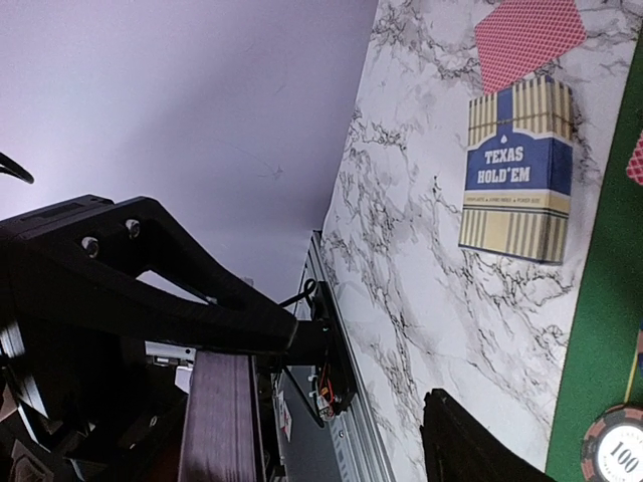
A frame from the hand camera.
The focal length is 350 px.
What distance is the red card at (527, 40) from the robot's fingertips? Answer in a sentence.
Right now, the red card at (527, 40) is 21.8 centimetres from the gripper tips.
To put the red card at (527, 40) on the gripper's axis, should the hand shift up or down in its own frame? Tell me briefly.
The gripper should go up.
